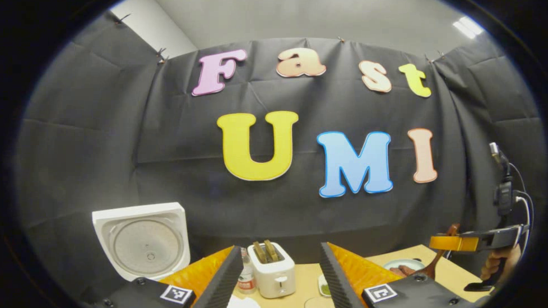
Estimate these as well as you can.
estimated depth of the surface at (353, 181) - 762 millimeters.
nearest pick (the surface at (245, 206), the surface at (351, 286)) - The surface at (351, 286).
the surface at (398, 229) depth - 708 millimeters.
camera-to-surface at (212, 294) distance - 63 millimeters.
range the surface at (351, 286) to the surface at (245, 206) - 754 millimeters.
